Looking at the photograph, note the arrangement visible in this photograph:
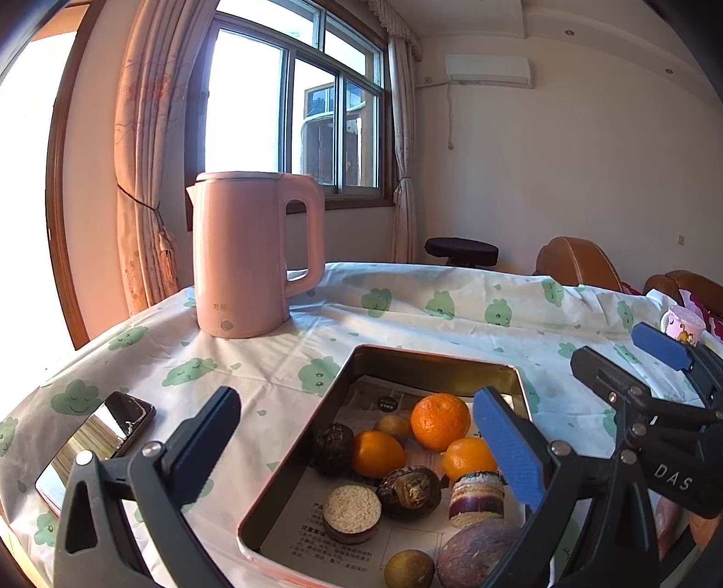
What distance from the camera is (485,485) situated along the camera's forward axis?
12.0 cm

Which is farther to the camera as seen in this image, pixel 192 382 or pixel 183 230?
pixel 183 230

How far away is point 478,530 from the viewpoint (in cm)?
9.0

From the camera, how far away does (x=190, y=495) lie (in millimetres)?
54

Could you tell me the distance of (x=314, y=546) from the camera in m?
0.109

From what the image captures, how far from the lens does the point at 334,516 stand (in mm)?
111

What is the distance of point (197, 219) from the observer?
0.301 meters

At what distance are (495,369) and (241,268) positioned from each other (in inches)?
11.87

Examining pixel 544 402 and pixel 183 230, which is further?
pixel 183 230

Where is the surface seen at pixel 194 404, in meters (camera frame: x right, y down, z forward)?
(-0.157, 0.102, 0.216)

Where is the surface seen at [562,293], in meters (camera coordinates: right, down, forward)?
(0.342, -0.006, 0.391)

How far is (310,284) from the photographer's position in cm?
38.9

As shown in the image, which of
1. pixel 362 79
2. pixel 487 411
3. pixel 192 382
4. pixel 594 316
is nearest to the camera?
pixel 487 411

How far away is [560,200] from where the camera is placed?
1.884 m

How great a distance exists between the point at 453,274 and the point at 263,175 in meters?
0.317

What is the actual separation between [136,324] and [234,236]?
19.1cm

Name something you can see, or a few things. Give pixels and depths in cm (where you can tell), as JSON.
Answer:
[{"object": "phone", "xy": [95, 447]}, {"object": "pink kettle", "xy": [245, 256], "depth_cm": 32.2}, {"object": "shallow rectangular tin", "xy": [359, 362], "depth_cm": 25.3}, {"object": "printed paper sheet", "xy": [318, 518]}, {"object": "dark round fruit", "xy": [334, 447], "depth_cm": 15.7}, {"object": "small yellowish fruit", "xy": [392, 425], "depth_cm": 18.6}]

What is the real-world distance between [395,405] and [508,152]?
254.8 centimetres
